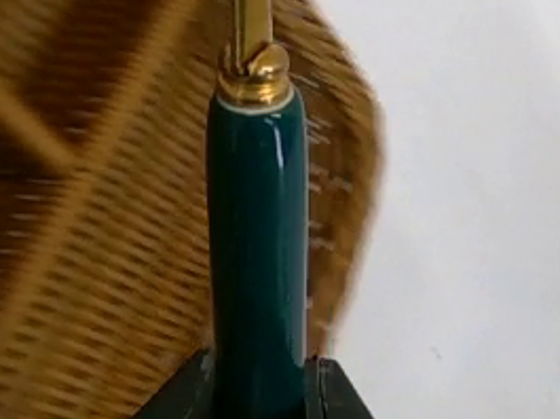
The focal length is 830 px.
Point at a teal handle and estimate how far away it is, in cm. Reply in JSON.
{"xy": [258, 149], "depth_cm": 9.8}
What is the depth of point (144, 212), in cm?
30.9
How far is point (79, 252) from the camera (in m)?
0.288
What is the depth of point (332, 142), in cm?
33.0
